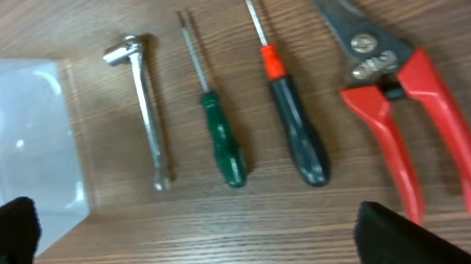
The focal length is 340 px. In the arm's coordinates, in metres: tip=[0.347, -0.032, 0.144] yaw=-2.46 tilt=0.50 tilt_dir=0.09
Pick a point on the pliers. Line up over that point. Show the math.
Pliers: at (393, 73)
Going straight down, the gripper lands at: (286, 114)
Offset right in the image ≈ 0.059 m
Offset up in the image ≈ 0.030 m
Image right, in the arm's axes = (cos(yaw), sin(yaw)) = (cos(-2.46), sin(-2.46)) = (-0.777, -0.630)
Image up, in the arm's axes = (-sin(yaw), cos(yaw)) = (0.630, -0.777)
Move = offset right × image right + offset up × image up = 0.059 × (-0.777, -0.630) + 0.030 × (0.630, -0.777) = (-0.027, -0.060) m
Goal = tip + move = (0.347, -0.032) + (-0.027, -0.060) = (0.320, -0.092) m
Distance to move = √((-0.027)² + (-0.060)²) = 0.066 m
Already lined up (within 0.02 m)? 0.066 ≥ 0.02, so no
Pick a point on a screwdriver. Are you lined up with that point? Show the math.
Screwdriver: at (307, 146)
Going straight down, the gripper lands at: (286, 114)
Offset right in the image ≈ 0.015 m
Offset up in the image ≈ -0.018 m
Image right, in the arm's axes = (cos(yaw), sin(yaw)) = (cos(-2.46), sin(-2.46)) = (-0.777, -0.630)
Image up, in the arm's axes = (-sin(yaw), cos(yaw)) = (0.630, -0.777)
Move = offset right × image right + offset up × image up = 0.015 × (-0.777, -0.630) + (-0.018) × (0.630, -0.777) = (-0.023, 0.005) m
Goal = tip + move = (0.347, -0.032) + (-0.023, 0.005) = (0.324, -0.027) m
Distance to move = √((-0.023)² + 0.005²) = 0.024 m
Lined up (within 0.02 m)? 0.024 ≥ 0.02, so no
